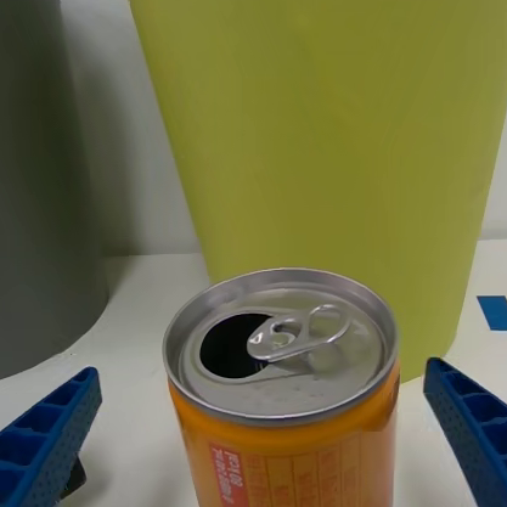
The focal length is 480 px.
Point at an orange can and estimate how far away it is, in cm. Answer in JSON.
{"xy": [285, 431], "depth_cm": 8.5}
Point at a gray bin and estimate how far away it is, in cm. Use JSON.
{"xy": [22, 165], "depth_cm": 27.5}
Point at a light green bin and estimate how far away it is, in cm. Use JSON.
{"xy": [338, 91], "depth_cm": 17.9}
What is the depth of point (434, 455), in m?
0.22
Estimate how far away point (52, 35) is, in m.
0.28
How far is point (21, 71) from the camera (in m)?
0.26
